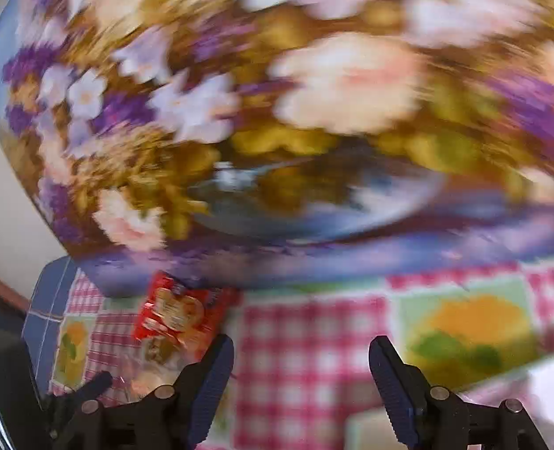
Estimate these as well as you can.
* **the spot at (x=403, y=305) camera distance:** 17.9 centimeters
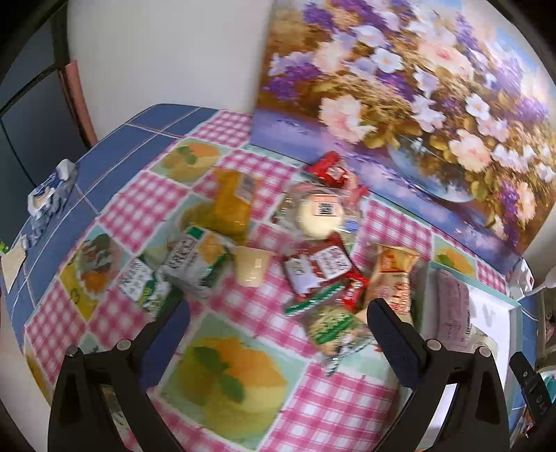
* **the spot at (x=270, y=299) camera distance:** 22.0 centimeters
